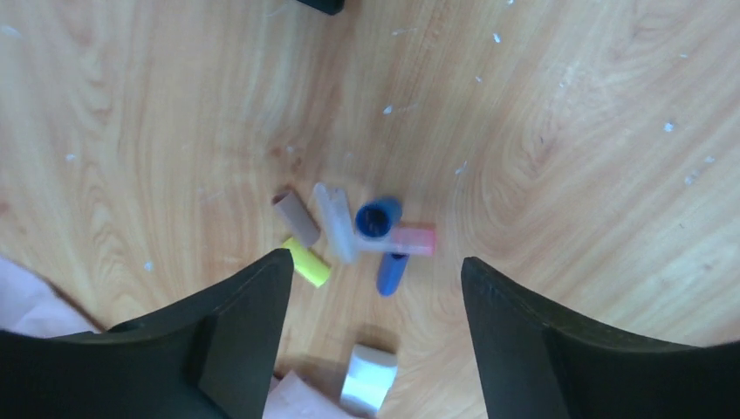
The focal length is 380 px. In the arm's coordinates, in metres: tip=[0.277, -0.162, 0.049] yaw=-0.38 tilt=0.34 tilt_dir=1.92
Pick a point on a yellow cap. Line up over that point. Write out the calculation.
Yellow cap: at (311, 268)
Going straight down, the gripper lands at: (393, 212)
Gap right in the image ≈ -0.043 m
Gap up in the image ≈ -0.043 m
Image right, in the arm's axes = (cos(yaw), sin(yaw)) = (cos(-0.38), sin(-0.38)) = (0.929, -0.371)
Image up, in the arm's axes = (-sin(yaw), cos(yaw)) = (0.371, 0.929)
Move = gap right × image right + gap up × image up = -0.043 × (0.929, -0.371) + (-0.043) × (0.371, 0.929) = (-0.056, -0.024) m
Goal = tip + move = (0.277, -0.162) + (-0.056, -0.024) = (0.221, -0.186) m
Distance to move = √((-0.056)² + (-0.024)²) = 0.061 m
Lined up to begin with (within 0.02 m)? 0.061 ≥ 0.02, so no
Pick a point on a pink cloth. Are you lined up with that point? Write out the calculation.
Pink cloth: at (37, 314)
Going straight down, the gripper lands at: (393, 212)
Gap right in the image ≈ -0.275 m
Gap up in the image ≈ -0.134 m
Image right, in the arm's axes = (cos(yaw), sin(yaw)) = (cos(-0.38), sin(-0.38)) = (0.929, -0.371)
Image up, in the arm's axes = (-sin(yaw), cos(yaw)) = (0.371, 0.929)
Move = gap right × image right + gap up × image up = -0.275 × (0.929, -0.371) + (-0.134) × (0.371, 0.929) = (-0.305, -0.022) m
Goal = tip + move = (0.277, -0.162) + (-0.305, -0.022) = (-0.028, -0.184) m
Distance to move = √((-0.305)² + (-0.022)²) = 0.306 m
Lined up (within 0.02 m)? 0.306 ≥ 0.02, so no
